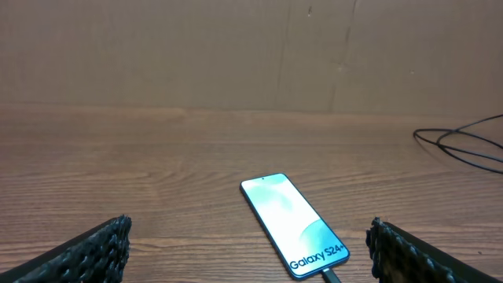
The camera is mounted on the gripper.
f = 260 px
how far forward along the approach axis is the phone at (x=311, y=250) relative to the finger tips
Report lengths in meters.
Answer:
0.128 m.
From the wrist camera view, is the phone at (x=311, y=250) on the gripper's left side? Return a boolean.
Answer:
False
